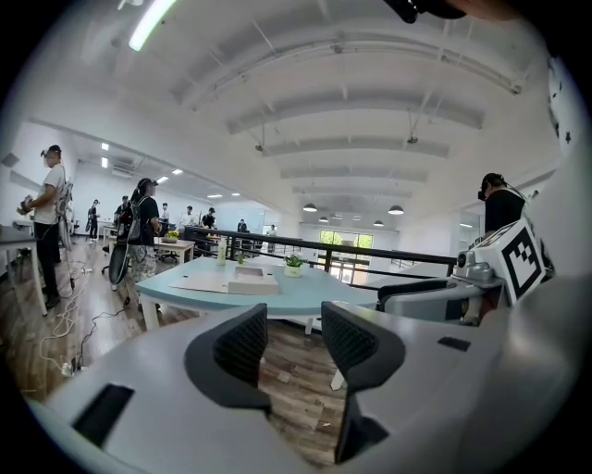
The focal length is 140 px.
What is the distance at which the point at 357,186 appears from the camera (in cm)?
564.1

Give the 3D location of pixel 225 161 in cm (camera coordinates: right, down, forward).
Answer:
(-186.6, -198.7, 315.9)

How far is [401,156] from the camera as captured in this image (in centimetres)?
335.8

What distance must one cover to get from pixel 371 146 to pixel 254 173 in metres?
3.600

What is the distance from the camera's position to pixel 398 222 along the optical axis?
6196 mm

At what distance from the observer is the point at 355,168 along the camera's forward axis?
4640 millimetres

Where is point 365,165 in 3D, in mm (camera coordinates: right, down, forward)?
(2431, -2559, 4333)

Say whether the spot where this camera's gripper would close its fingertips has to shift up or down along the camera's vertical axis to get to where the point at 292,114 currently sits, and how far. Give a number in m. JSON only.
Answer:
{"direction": "up", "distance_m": 2.639}

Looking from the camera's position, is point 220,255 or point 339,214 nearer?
point 220,255

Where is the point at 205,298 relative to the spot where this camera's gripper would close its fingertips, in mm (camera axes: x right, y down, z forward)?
(-388, 201, 388)

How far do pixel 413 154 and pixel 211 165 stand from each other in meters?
5.525

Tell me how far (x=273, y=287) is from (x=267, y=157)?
5109 millimetres

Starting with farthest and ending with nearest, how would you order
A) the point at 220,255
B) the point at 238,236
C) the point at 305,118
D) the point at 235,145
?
1. the point at 235,145
2. the point at 305,118
3. the point at 238,236
4. the point at 220,255

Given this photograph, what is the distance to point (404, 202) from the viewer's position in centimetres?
579.5

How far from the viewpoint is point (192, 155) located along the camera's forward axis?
7.630 feet

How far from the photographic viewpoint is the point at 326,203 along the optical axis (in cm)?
652.8

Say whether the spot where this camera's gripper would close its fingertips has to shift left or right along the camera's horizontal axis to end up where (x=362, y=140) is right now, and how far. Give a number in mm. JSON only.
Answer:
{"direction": "right", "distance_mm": 1767}

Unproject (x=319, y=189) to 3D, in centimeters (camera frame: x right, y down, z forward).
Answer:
(104.0, -221.8, 617.6)

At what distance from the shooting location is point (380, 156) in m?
3.657

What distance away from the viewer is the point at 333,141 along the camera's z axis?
3425 millimetres

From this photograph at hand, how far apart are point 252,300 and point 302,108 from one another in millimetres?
3358

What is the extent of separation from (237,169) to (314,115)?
8.084 feet

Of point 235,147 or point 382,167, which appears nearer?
point 235,147

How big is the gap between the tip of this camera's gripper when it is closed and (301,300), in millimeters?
583

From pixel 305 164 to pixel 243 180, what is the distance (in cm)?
238.3

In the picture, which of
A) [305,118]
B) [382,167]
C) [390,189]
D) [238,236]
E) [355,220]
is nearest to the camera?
[238,236]
